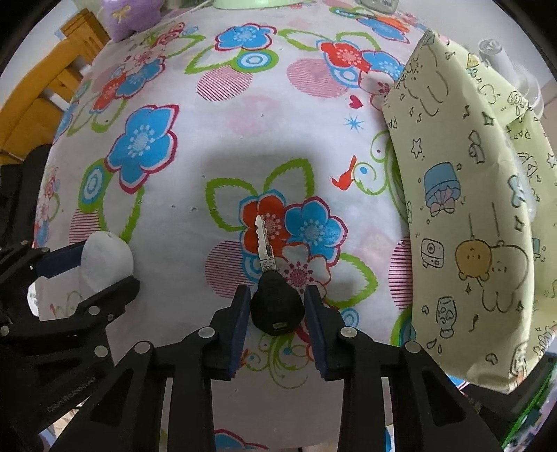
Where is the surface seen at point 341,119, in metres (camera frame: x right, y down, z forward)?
(0.052, -0.096, 0.150)

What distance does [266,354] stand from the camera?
12.9 centimetres

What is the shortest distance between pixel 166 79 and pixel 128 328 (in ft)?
0.816

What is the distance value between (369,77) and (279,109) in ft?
0.359

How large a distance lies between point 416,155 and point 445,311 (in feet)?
0.317

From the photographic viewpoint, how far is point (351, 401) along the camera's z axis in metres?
0.044

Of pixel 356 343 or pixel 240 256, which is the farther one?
pixel 240 256

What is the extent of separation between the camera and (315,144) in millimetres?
147

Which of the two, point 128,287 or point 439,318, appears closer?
point 439,318

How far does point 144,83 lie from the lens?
165 mm

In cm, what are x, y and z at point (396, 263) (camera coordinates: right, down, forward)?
(8.5, 1.8, 13.4)

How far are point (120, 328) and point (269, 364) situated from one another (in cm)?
12.5

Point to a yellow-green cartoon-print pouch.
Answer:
[469,208]

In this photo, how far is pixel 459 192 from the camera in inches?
2.98

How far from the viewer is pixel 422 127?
0.314 ft

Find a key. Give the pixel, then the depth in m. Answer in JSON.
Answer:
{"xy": [276, 306], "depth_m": 0.107}

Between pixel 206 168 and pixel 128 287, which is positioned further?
pixel 206 168

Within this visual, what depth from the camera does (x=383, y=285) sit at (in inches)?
5.23

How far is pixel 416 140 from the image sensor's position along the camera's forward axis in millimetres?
106
